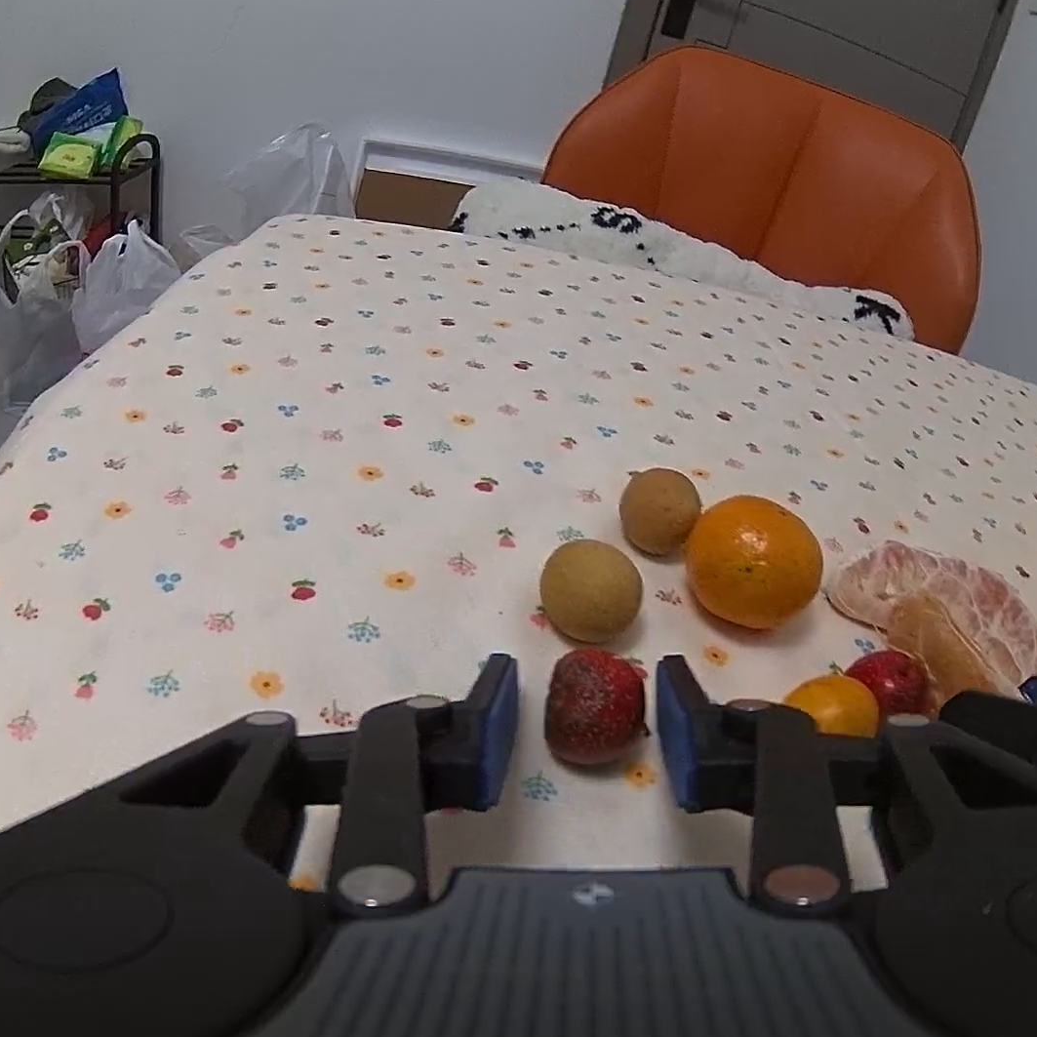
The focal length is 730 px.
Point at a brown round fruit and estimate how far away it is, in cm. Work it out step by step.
Pixel: (589, 586)
Endpoints: (539, 582), (640, 599)
Span in pixels = sqrt((640 - 539)^2 + (599 - 582)^2) = 102 px
True span: about 2.6 cm
Depth = focal length * true span / span in pixels = 730 * 2.6 / 102 = 18.6 cm
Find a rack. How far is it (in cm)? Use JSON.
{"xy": [118, 177], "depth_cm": 119.1}
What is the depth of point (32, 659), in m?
0.134
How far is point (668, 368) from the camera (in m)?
0.335
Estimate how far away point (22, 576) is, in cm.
15.0
